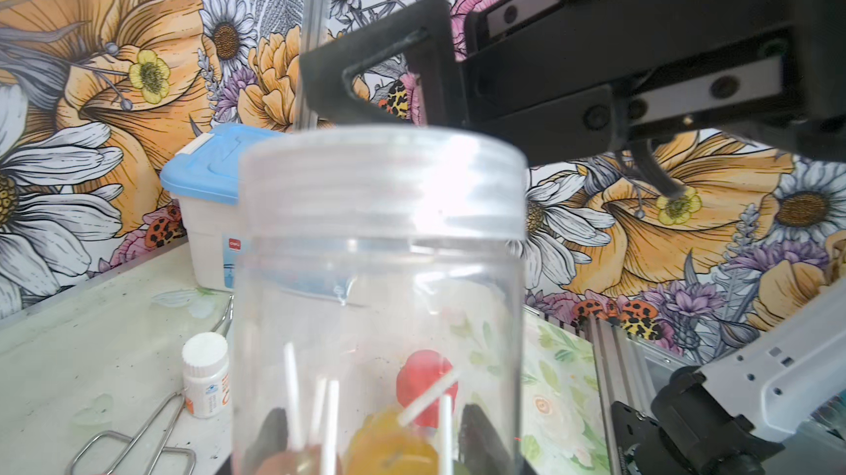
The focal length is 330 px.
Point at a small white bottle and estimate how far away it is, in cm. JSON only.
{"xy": [205, 354], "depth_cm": 33.7}
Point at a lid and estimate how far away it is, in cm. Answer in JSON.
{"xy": [198, 174], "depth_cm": 42.1}
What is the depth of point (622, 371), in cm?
56.9
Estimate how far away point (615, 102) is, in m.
0.110
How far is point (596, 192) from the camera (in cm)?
60.8
